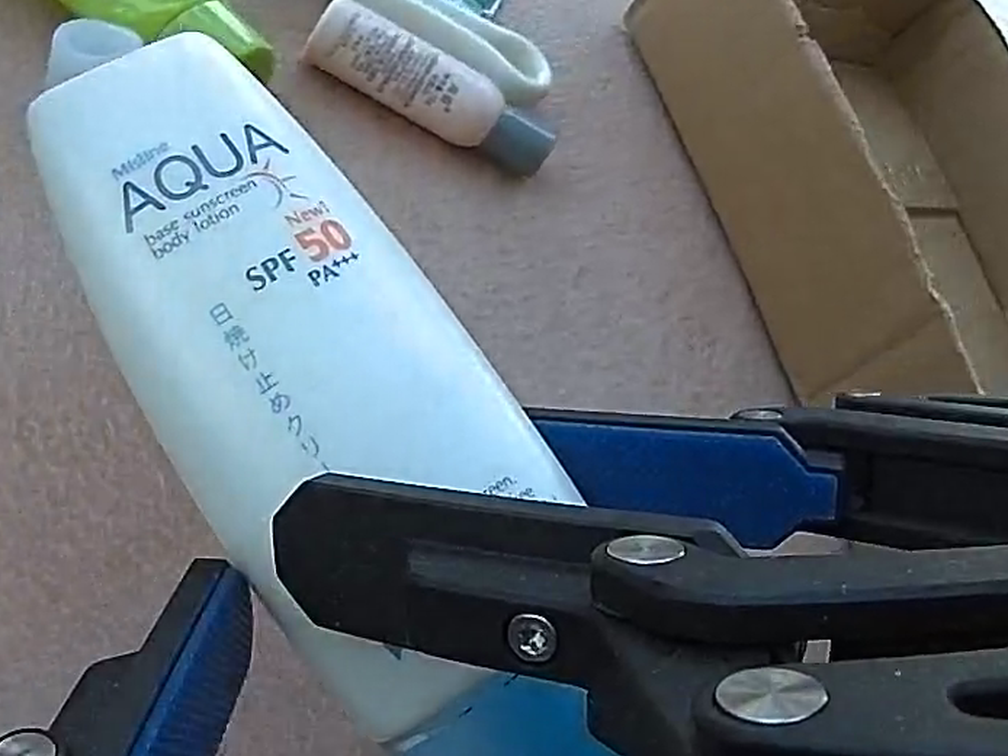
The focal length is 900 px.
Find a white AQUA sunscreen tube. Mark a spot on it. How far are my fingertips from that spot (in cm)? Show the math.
Where the fingertips would meet: at (462, 573), depth ≈ 13.1 cm
White AQUA sunscreen tube: at (278, 336), depth ≈ 12.0 cm
Ahead = object depth − fingertip depth = 12.0 − 13.1 = -1.1 cm
Right of the fingertips ≈ -2.5 cm
Down from the fingertips ≈ -3.5 cm
Total distance = √(ahead² + right² + down²) = √((-1.1)² + (-2.5)² + (-3.5)²) = 4.4 cm
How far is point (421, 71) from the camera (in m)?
0.228
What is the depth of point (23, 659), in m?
0.145
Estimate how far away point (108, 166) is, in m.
0.127
